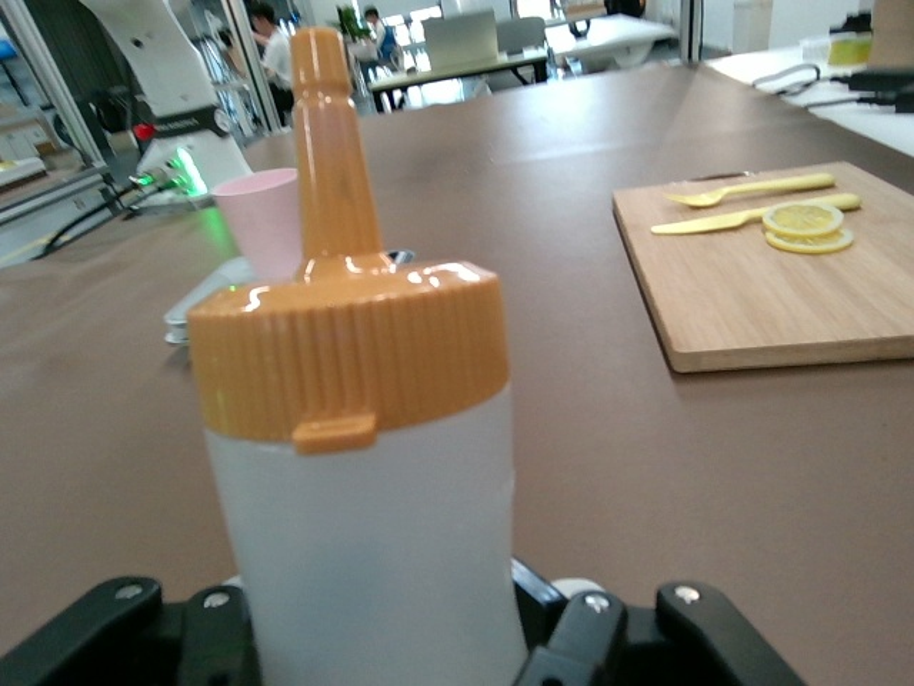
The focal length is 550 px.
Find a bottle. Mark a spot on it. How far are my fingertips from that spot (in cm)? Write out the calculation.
Where the fingertips would meet: pixel (424, 546), depth ≈ 16.4 cm
Bottle: pixel (353, 386), depth ≈ 7.6 cm
Ahead = object depth - fingertip depth = 7.6 - 16.4 = -8.8 cm
Right of the fingertips ≈ -0.4 cm
Down from the fingertips ≈ -5.4 cm
Total distance = √(ahead² + right² + down²) = √((-8.8)² + (-0.4)² + (-5.4)²) = 10.3 cm
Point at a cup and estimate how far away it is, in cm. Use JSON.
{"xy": [259, 203], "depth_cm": 43.9}
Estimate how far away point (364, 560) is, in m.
0.082
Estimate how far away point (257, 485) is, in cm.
8.1
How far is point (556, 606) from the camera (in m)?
0.113
